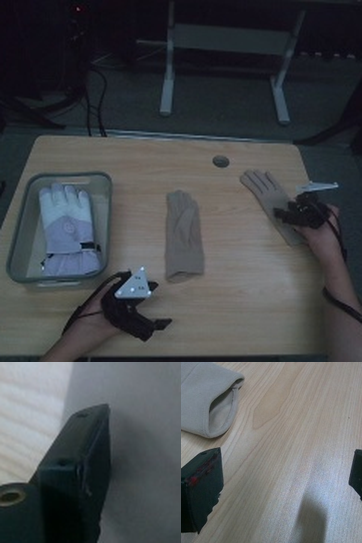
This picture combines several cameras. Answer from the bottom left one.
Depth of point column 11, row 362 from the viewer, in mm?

142 mm

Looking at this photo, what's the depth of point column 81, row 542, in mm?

75 mm

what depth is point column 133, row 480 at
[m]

0.107 m

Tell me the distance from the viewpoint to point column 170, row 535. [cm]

10.1 cm

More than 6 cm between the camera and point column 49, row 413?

yes

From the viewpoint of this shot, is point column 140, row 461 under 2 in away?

no

